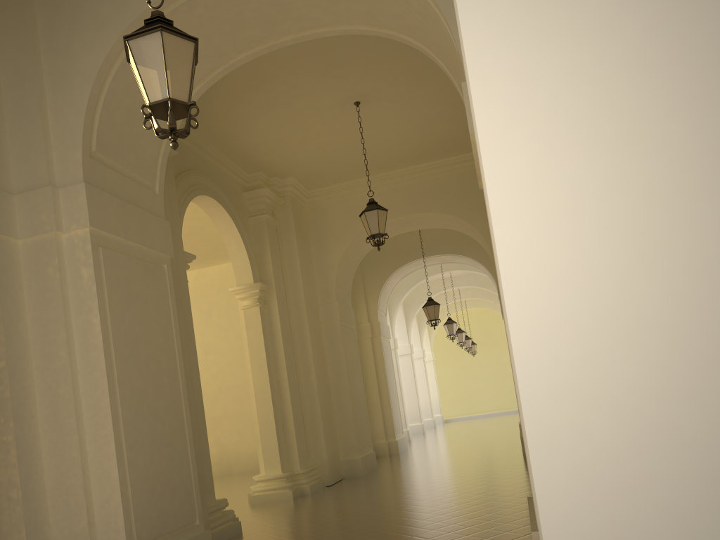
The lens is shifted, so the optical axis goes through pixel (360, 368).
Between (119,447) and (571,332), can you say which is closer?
(571,332)

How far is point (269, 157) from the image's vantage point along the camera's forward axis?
39.2ft

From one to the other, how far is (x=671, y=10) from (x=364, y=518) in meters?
8.52

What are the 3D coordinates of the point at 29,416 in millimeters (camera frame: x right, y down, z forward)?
(-3023, 443, 5639)

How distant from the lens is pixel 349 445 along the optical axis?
13874mm

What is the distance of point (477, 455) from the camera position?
48.6ft

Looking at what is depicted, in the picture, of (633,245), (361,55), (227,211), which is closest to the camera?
(633,245)

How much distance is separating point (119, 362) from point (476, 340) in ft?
115

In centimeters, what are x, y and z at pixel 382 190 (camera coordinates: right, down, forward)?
(51, -399, 1384)

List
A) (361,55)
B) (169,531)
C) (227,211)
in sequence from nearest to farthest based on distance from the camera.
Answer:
(169,531), (361,55), (227,211)

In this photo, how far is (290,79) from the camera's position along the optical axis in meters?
9.30

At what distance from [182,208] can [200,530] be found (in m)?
5.35

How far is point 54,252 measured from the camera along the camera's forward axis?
5.74 metres

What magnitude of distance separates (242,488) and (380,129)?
883 centimetres

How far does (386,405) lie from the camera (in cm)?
1828

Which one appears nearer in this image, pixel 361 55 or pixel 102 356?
pixel 102 356

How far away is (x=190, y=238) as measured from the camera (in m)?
16.6

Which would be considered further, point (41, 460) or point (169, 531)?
point (169, 531)

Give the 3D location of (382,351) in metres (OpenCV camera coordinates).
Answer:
(0.66, -0.51, 18.36)

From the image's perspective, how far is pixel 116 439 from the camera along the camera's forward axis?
568cm

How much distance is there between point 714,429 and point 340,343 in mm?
13618

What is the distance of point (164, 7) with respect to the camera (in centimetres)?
581

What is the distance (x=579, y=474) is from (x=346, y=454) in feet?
44.6
